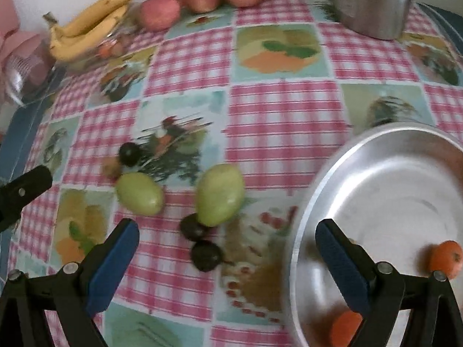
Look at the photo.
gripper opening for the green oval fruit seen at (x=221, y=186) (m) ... 0.039
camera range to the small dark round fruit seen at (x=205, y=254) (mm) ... 170
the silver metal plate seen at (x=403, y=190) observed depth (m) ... 0.162
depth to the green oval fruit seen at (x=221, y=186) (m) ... 0.175
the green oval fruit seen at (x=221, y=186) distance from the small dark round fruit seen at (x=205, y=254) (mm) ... 57
